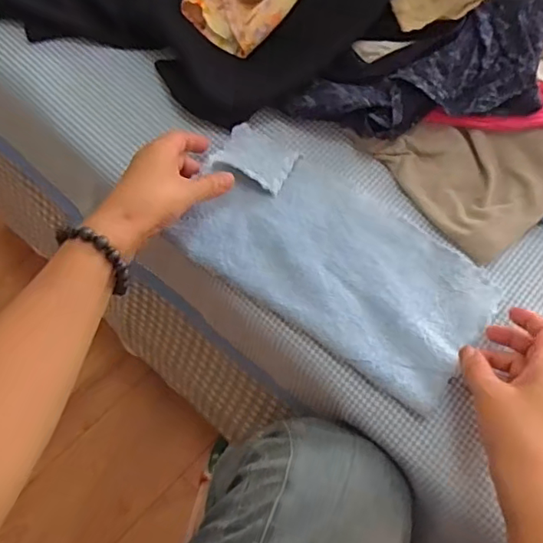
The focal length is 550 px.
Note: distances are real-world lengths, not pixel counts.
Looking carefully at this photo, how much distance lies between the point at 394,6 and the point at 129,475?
769 millimetres

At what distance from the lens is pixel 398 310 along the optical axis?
47.3cm

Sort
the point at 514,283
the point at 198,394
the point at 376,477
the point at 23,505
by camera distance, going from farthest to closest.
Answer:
the point at 23,505, the point at 198,394, the point at 514,283, the point at 376,477

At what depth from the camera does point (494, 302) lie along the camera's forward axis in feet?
1.607

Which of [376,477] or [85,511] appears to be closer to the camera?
[376,477]

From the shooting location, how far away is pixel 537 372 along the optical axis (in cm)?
39.7

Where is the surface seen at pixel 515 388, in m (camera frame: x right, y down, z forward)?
(0.174, 0.083, 0.393)

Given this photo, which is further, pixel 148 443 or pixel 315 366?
pixel 148 443

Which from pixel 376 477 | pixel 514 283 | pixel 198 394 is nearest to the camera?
pixel 376 477

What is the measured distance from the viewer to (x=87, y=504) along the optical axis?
2.873ft

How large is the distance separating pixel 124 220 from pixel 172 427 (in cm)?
59.2

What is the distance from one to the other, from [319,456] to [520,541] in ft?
0.503

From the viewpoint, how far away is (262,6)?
1.751 feet

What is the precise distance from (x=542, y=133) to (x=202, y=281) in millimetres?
355

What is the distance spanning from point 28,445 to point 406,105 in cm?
42.9

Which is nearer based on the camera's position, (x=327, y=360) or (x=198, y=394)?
(x=327, y=360)

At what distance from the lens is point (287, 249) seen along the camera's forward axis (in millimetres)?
490

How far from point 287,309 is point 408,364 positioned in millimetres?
110

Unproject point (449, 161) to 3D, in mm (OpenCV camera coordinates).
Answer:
(171, -106, 532)

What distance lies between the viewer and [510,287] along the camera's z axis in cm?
49.6

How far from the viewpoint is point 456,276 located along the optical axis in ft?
1.611

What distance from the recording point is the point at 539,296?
0.499 m

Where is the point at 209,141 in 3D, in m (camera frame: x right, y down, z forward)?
(-0.060, -0.126, 0.535)
